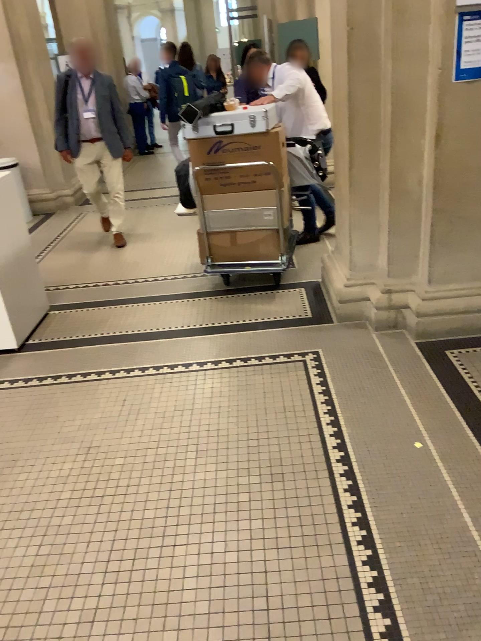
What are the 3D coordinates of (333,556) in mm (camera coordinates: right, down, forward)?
(301, 778, 1750)

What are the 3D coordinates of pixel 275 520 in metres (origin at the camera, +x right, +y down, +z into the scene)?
(0.12, 0.73, 1.91)

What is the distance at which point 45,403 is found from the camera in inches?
109

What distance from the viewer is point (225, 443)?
234 cm

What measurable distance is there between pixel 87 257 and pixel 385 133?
9.99ft

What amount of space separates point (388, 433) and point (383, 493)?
0.36 meters

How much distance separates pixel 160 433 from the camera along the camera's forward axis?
8.03ft

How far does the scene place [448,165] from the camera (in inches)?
104

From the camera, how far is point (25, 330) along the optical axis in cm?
348

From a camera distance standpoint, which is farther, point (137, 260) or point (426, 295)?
point (137, 260)

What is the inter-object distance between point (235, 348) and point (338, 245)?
88cm

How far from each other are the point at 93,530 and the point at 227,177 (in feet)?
7.68

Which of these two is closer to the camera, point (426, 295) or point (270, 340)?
point (426, 295)

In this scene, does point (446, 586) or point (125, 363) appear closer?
point (446, 586)

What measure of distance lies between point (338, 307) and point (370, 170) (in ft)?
2.85

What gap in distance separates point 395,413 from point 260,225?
168cm

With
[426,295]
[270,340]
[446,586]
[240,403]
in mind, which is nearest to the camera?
[446,586]

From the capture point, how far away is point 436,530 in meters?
1.80

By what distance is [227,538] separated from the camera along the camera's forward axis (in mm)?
1861

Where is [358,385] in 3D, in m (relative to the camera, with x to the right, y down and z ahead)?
(0.57, 0.33, 2.63)

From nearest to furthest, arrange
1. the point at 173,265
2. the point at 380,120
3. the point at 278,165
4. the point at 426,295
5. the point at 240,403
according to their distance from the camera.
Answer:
the point at 240,403
the point at 380,120
the point at 426,295
the point at 278,165
the point at 173,265

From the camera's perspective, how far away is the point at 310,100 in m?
3.77

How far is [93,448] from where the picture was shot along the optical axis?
94.1 inches
